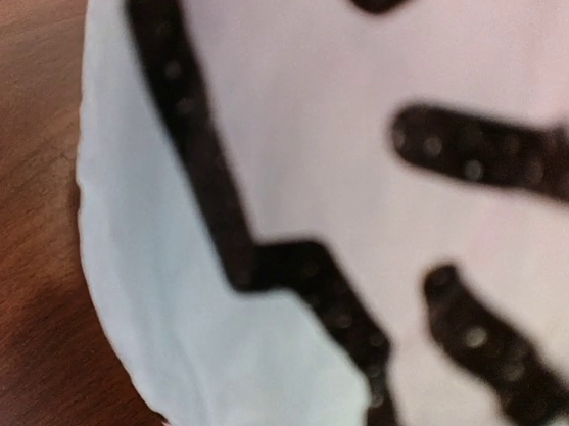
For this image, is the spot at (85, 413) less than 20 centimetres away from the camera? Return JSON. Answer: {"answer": true}
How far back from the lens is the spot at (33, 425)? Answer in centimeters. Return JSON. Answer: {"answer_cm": 7.7}
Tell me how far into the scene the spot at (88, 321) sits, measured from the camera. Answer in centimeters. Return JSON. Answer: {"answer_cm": 9.4}
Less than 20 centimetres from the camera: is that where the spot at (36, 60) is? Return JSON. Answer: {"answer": true}
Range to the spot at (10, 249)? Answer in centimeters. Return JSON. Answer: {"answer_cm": 8.5}
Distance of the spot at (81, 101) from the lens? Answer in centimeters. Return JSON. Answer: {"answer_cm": 10.3}
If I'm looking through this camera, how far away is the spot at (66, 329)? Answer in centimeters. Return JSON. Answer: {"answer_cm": 9.1}
